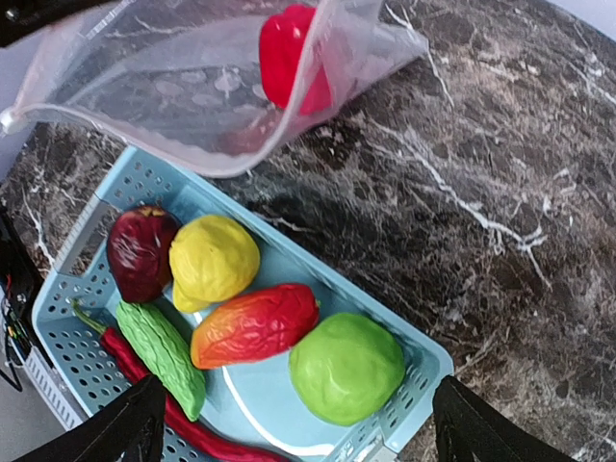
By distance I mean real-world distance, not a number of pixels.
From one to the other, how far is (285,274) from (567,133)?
0.323m

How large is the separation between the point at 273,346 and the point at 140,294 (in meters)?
0.121

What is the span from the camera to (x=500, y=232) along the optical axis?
250 millimetres

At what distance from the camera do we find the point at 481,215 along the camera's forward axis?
0.257 m

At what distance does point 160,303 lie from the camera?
29.1 cm

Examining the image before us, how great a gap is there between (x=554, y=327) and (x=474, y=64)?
27.6 cm

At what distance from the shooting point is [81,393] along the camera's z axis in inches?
8.24

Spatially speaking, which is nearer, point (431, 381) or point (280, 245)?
point (431, 381)

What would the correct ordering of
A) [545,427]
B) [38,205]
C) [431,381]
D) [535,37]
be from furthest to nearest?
1. [38,205]
2. [535,37]
3. [545,427]
4. [431,381]

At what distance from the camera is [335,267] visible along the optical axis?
0.899 feet

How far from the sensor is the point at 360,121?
30.2 centimetres

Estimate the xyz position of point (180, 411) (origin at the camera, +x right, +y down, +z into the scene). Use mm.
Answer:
(-105, 158, 249)

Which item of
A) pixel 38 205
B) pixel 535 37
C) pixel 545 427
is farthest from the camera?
pixel 38 205

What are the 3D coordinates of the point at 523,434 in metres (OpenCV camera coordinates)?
(0.053, 0.048, 0.055)

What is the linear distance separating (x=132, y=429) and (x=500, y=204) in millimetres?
301

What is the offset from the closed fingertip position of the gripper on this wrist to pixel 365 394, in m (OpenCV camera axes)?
(0.039, 0.045, 0.084)

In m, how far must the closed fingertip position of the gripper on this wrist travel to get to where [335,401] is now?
0.101

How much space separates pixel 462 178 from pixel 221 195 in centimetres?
20.6

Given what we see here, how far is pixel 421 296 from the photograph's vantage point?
25.3cm

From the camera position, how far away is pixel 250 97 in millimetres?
309

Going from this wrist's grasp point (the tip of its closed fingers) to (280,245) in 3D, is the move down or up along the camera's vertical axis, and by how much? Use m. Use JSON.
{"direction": "up", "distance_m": 0.043}

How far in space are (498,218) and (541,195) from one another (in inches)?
2.17

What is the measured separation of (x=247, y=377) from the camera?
0.261 meters

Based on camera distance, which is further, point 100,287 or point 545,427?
point 100,287

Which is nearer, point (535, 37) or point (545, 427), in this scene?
point (545, 427)

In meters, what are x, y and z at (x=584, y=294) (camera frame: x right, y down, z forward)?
(0.259, 0.056, 0.218)

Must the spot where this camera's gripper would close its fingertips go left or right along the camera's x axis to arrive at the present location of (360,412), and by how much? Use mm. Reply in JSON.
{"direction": "right", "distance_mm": 37}
